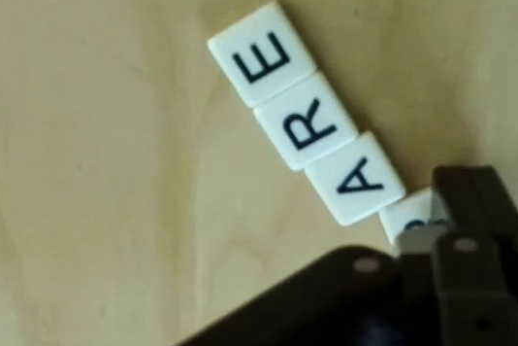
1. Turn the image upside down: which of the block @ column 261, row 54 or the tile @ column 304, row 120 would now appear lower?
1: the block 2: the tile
1
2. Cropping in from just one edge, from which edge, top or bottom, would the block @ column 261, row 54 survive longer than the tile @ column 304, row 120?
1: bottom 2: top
1
